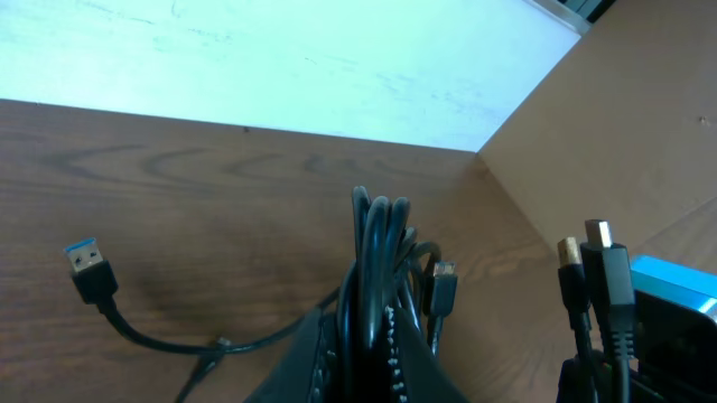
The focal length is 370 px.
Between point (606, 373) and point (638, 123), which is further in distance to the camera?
point (638, 123)

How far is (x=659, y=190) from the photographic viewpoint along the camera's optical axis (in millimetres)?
699

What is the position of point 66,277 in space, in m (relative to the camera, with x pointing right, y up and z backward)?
(-0.285, -0.073, -0.348)

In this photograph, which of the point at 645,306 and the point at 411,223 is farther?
the point at 411,223

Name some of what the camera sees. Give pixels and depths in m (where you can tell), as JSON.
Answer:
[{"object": "brown board", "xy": [627, 123], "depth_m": 0.739}, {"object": "cords", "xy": [381, 242]}, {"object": "blue USB plug", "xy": [85, 263]}]

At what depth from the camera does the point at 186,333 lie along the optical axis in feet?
1.20

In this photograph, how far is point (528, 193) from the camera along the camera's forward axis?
2.958 feet

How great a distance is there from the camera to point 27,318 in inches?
12.33

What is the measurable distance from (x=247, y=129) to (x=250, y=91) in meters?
0.07

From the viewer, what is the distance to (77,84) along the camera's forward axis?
0.47 m

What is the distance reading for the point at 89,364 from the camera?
0.31 metres

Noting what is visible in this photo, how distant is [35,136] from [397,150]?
610 millimetres

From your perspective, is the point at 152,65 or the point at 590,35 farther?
the point at 590,35

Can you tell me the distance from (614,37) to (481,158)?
1.287 ft

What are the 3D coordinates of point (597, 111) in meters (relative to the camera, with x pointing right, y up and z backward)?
(0.513, 0.196, -0.782)

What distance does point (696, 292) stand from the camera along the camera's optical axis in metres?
0.13

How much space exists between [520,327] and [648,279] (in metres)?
0.52

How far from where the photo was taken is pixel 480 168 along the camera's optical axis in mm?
962
